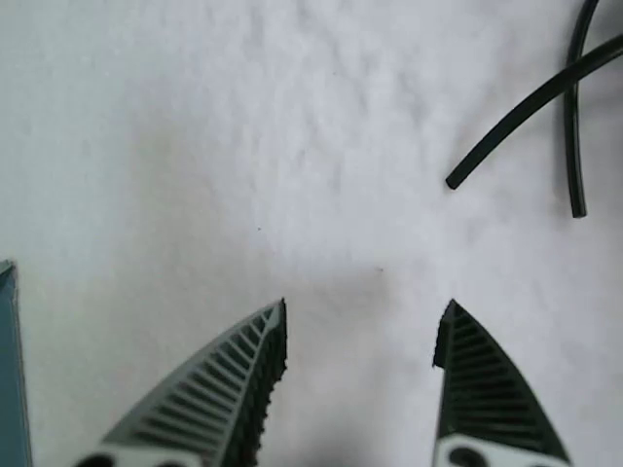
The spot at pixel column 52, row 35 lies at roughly 17.9 cm from the camera.
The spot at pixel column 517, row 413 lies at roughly 8.2 cm from the camera.
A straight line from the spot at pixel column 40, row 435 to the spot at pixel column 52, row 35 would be 15.9 cm long.
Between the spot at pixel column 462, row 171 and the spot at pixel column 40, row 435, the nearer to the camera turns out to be the spot at pixel column 462, row 171.
